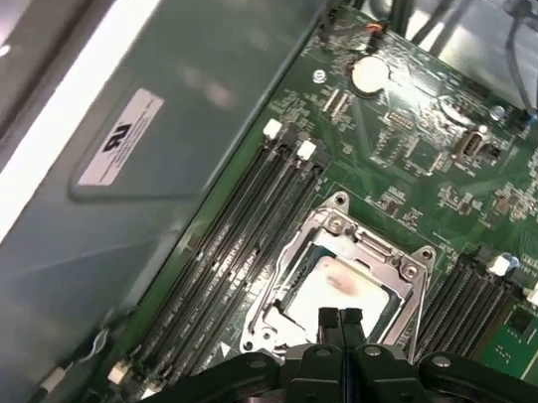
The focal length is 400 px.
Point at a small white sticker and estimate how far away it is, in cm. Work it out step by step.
Position in the image: (129, 129)
Opposite edges: (93, 185), (151, 93)
Apparent size = sqrt((151 - 93)^2 + (185 - 93)^2) = 109 px
True size: about 3.0 cm
Depth = focal length * true size / apparent size = 400 * 3.0 / 109 = 11.0 cm
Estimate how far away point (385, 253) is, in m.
0.209
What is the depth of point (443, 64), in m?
0.220
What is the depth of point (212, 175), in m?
0.210
